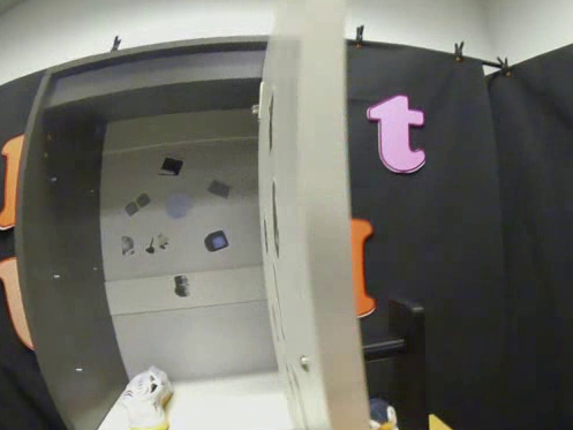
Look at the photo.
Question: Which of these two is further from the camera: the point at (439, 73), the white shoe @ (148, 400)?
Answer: The point at (439, 73).

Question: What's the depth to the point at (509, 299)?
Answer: About 102.7 cm.

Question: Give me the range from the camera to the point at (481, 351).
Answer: About 99.2 cm.

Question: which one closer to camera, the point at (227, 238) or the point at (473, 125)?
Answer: The point at (227, 238).

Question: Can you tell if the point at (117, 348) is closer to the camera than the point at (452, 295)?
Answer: Yes.

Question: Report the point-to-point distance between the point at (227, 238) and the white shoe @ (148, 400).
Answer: About 39.5 cm.

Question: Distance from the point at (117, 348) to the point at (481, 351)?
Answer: About 104.1 cm.

